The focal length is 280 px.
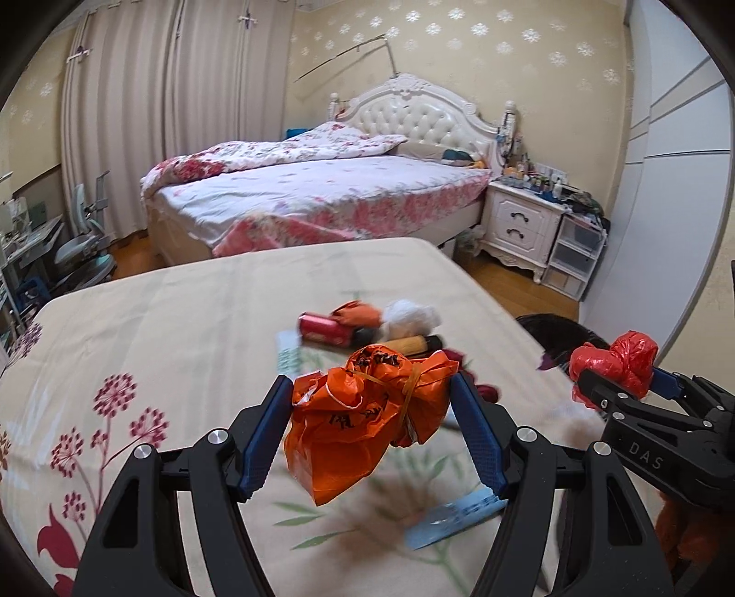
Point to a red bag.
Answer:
(616, 363)

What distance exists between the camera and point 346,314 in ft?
0.798

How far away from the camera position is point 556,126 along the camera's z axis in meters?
1.414

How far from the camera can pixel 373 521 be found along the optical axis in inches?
5.31

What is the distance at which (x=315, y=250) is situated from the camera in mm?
414

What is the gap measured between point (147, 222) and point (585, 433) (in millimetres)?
2500

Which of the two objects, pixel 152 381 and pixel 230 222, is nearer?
pixel 152 381

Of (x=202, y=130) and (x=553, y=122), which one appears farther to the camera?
(x=202, y=130)

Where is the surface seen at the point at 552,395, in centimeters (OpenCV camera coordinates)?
(16.9, 8.1, 21.5)

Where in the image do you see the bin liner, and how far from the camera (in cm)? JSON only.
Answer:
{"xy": [551, 331], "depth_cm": 43.0}

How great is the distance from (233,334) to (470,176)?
5.286 feet

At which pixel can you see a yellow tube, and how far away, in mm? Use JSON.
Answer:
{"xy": [414, 346], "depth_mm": 234}

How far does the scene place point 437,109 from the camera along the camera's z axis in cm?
184.6

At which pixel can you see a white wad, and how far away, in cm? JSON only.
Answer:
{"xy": [411, 317], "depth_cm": 25.0}

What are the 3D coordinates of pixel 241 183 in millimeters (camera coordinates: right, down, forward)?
(-458, -441, 851)

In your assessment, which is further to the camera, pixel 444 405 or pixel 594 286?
pixel 594 286

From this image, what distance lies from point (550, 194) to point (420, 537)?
197.2 cm

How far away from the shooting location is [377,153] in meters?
1.746

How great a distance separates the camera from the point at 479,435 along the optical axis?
7.8 cm

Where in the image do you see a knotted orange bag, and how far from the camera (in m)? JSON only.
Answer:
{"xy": [363, 413], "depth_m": 0.100}

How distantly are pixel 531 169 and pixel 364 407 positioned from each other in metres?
2.252

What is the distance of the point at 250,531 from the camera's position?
0.119 meters

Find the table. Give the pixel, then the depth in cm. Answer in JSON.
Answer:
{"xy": [161, 322], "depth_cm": 26.1}
